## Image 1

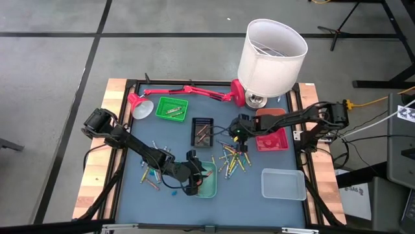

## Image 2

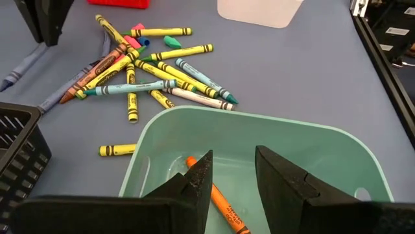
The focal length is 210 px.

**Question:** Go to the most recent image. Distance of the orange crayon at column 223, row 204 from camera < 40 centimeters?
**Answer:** Yes.

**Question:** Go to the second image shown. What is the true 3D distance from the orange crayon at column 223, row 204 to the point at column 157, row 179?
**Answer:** Approximately 5.5 centimeters.

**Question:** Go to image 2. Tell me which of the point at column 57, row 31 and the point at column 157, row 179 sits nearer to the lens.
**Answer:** The point at column 157, row 179.

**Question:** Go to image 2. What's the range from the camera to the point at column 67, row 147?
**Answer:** Approximately 18.5 centimeters.

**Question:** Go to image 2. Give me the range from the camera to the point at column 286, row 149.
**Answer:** Approximately 16.9 centimeters.

